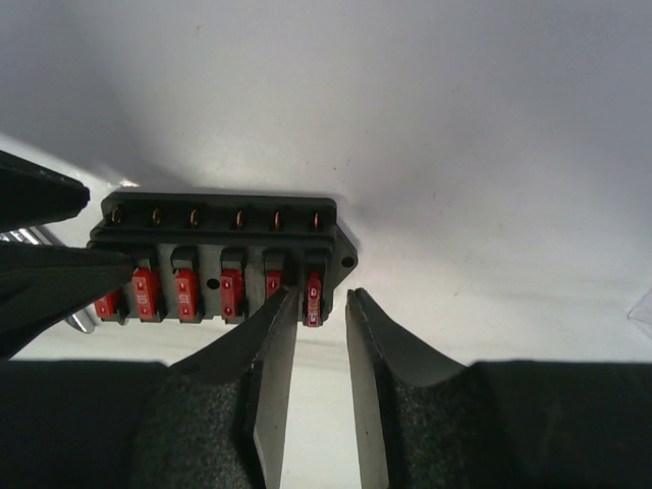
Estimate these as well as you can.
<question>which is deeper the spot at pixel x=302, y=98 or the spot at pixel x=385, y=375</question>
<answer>the spot at pixel x=302, y=98</answer>
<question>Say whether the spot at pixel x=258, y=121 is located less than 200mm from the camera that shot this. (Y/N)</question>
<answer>Y</answer>
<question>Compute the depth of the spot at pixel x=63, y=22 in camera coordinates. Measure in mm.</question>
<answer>approx. 132mm</answer>
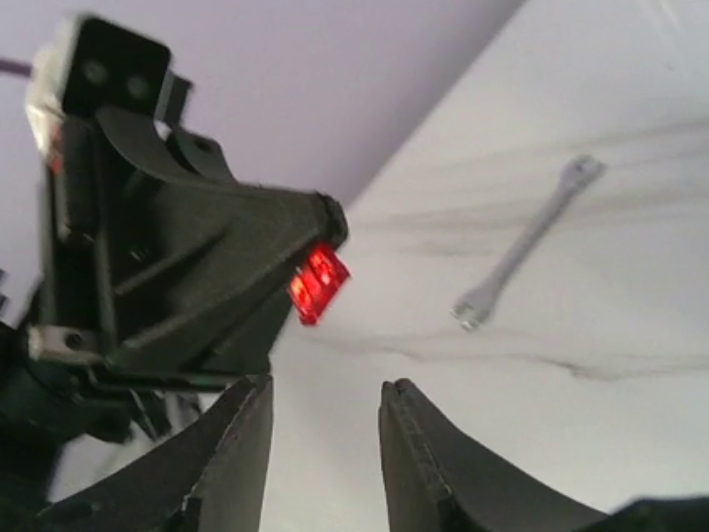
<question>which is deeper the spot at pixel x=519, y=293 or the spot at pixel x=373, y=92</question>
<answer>the spot at pixel x=373, y=92</answer>
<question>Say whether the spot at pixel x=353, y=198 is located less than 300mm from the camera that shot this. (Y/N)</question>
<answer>N</answer>
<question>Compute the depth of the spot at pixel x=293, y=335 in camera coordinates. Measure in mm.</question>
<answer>approx. 656mm</answer>
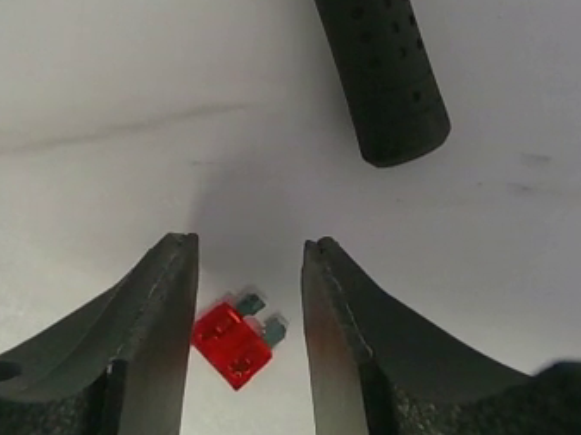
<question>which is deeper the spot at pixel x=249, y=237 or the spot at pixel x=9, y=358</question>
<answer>the spot at pixel x=249, y=237</answer>
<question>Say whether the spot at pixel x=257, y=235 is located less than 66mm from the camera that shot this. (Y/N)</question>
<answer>N</answer>
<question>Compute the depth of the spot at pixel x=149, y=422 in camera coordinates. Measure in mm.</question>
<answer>approx. 86mm</answer>
